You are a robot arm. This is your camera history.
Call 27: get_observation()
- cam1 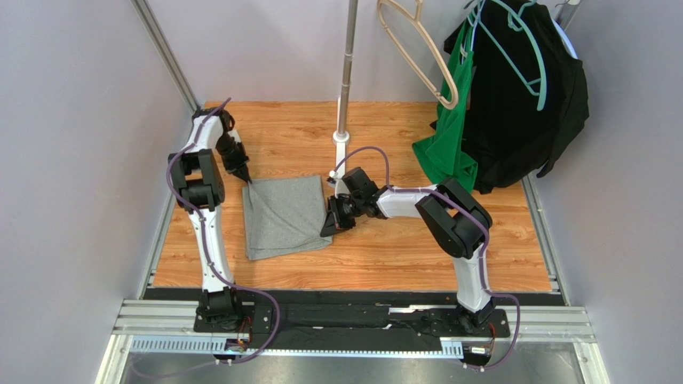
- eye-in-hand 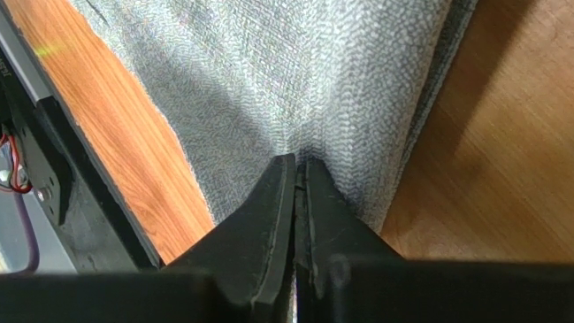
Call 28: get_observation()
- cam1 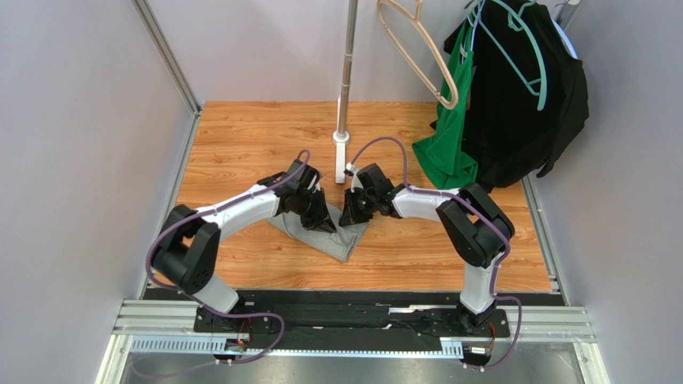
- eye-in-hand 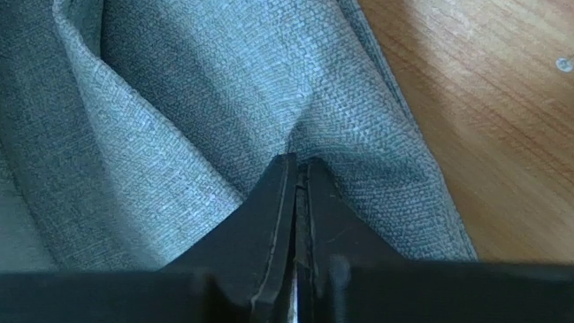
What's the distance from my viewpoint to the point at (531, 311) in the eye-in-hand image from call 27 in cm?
3.3 centimeters
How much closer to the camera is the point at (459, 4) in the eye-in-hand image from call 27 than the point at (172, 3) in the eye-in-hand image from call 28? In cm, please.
5.2 centimeters
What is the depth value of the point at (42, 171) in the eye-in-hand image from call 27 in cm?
37.2 centimeters
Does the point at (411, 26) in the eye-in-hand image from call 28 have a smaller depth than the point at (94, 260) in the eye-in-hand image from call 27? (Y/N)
Y
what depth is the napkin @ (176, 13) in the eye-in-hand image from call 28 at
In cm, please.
15.2 centimeters
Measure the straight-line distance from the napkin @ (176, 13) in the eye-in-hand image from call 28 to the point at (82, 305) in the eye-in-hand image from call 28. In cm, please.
12.9 centimeters
